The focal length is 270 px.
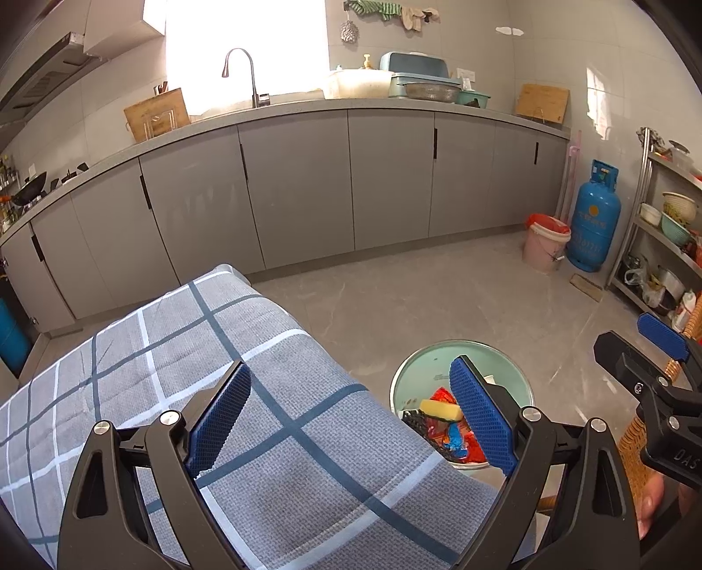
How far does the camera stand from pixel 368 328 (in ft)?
3.282

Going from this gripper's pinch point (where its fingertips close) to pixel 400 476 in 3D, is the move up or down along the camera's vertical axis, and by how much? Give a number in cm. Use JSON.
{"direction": "down", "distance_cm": 11.3}

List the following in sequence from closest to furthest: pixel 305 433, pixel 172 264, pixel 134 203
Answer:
pixel 305 433, pixel 134 203, pixel 172 264

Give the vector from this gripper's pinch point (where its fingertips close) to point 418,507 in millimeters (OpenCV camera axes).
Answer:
(53, 130, 18)

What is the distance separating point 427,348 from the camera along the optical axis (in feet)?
1.347

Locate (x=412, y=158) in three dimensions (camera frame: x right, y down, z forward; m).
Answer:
(0.287, -0.573, 1.084)

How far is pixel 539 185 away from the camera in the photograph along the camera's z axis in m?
1.369

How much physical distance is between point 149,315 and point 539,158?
1980mm

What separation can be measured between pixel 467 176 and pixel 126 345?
1.463m

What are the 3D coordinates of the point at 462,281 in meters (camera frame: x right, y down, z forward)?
(0.535, -0.031, 1.193)

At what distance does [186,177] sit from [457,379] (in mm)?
1106

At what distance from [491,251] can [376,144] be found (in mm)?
883

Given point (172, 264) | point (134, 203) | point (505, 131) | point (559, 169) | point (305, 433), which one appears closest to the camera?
point (305, 433)

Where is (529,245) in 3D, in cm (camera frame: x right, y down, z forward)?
(97.9, -22.9, 121.0)

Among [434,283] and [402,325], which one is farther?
[434,283]

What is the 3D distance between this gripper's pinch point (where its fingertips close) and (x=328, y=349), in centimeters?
82.3

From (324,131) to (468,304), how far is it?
35.90 inches

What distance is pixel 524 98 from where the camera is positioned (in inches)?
54.37

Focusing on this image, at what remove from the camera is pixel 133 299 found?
1.033 metres

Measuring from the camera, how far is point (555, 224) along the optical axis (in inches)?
43.89

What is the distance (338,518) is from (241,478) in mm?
88

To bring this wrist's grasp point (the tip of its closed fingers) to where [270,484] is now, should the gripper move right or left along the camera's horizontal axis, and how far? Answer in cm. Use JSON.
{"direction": "left", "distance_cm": 6.3}

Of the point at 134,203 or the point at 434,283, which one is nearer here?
the point at 134,203

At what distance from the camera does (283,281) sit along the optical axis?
4.116 feet

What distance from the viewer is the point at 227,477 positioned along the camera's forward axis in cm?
17.3

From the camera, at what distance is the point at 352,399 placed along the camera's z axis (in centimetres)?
23.8

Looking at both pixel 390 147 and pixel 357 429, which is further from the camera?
pixel 390 147
